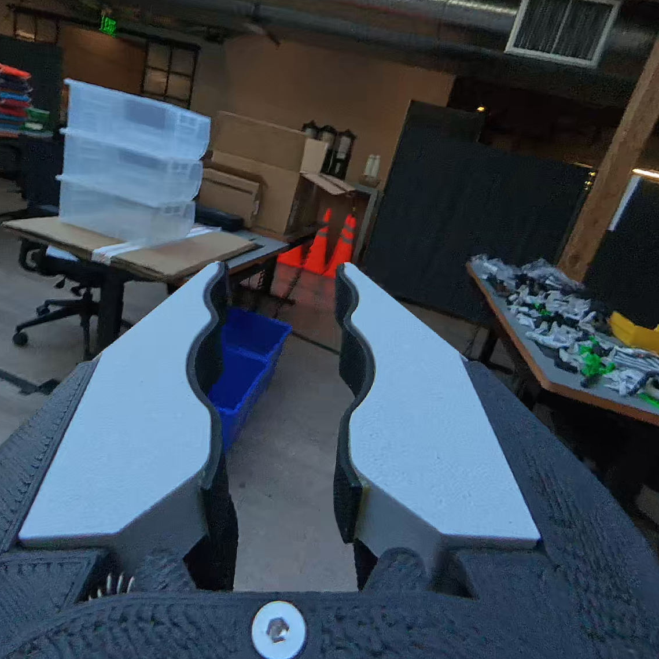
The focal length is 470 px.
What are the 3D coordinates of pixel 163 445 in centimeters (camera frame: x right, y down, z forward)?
(-2.8, 1.9, 7.5)

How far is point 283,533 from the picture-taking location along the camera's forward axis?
1.665 meters

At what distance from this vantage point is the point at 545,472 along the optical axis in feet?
0.252

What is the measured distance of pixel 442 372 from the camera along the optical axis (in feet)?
0.311

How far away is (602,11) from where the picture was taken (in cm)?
364.1

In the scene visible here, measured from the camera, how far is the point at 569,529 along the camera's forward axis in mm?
69

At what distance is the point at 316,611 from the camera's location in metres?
0.054

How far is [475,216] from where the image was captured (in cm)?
488.3

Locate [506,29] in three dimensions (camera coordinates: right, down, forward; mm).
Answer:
(1455, -2528, 3964)

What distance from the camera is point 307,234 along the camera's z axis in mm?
3280

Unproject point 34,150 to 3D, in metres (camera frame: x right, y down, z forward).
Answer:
(-1.451, -0.880, 2.103)

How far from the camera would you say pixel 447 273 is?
5072 mm

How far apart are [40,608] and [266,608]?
27 mm

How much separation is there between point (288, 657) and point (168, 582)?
0.054ft
